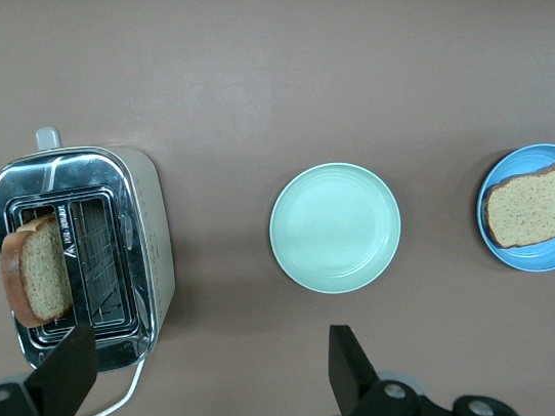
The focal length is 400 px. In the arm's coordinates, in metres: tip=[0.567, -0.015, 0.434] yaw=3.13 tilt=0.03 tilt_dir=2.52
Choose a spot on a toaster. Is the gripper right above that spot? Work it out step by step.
Toaster: at (83, 251)
Spot straight below the gripper: (225, 194)
Error right in the picture ~ -0.153 m
Error up in the picture ~ -0.036 m
Picture right, in the arm's axes = (cos(yaw), sin(yaw)) = (cos(3.13), sin(3.13)) = (-1.000, 0.012)
Picture up, in the arm's axes = (-sin(yaw), cos(yaw)) = (-0.012, -1.000)
Move = error right * picture right + error up * picture up = -0.153 * (-1.000, 0.012) + (-0.036) * (-0.012, -1.000) = (0.153, 0.034) m
Target = tip + move = (0.567, -0.015) + (0.153, 0.034) = (0.720, 0.019) m
Length of the move = sqrt(0.153**2 + 0.034**2) = 0.157 m
Lined up (within 0.02 m)? 0.157 >= 0.02, so no
